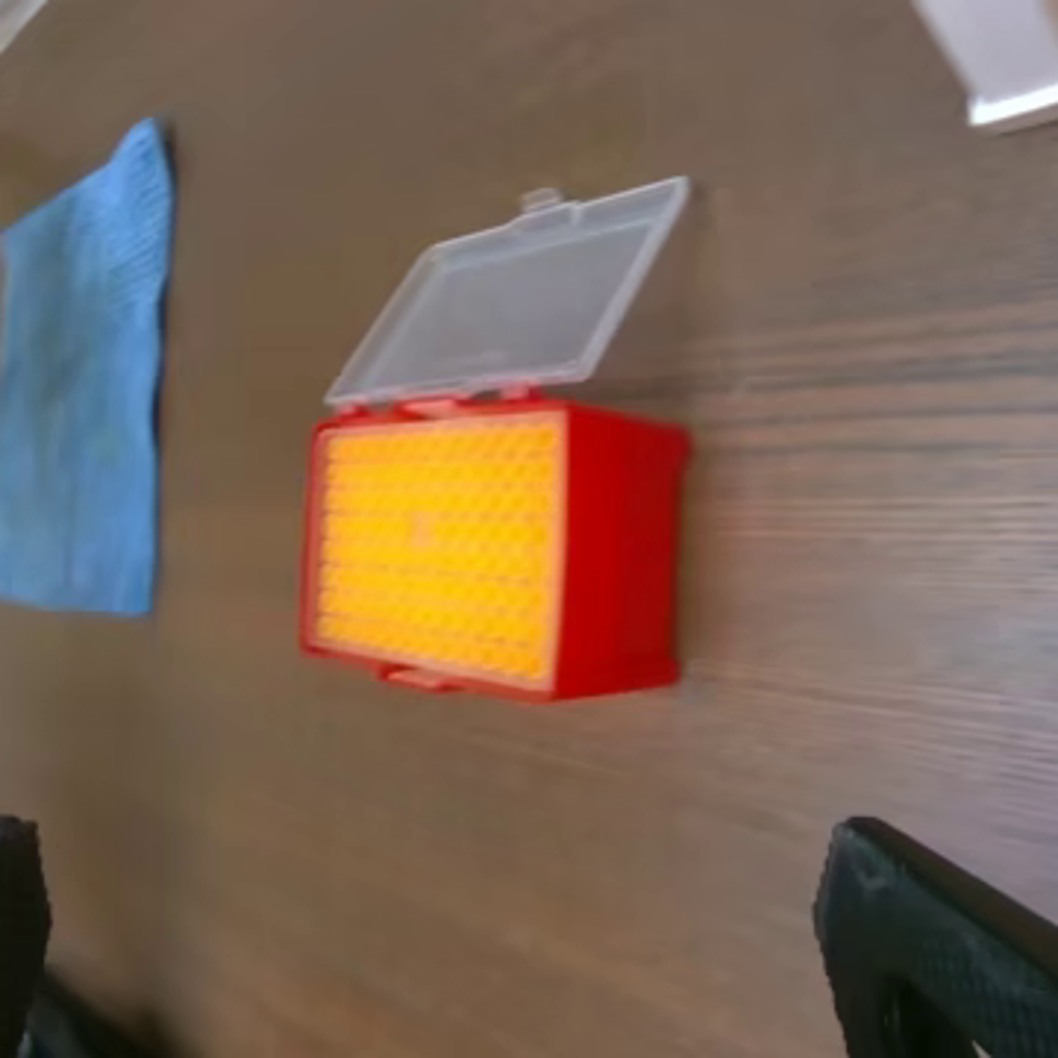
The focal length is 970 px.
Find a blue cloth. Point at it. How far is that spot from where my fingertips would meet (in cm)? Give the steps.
Where the fingertips would meet: pixel (432, 830), depth: about 9.9 cm
Blue cloth: pixel (92, 248), depth: about 66.0 cm
Ahead = object depth - fingertip depth = 66.0 - 9.9 = 56.1 cm
Right of the fingertips: about -23.2 cm
Down from the fingertips: about -22.8 cm
Distance = sqrt(ahead^2 + right^2 + down^2) = sqrt(56.1^2 + (-23.2)^2 + (-22.8)^2) = 64.8 cm
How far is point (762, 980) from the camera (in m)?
0.28
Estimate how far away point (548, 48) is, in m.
0.36
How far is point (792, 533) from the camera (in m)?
0.28
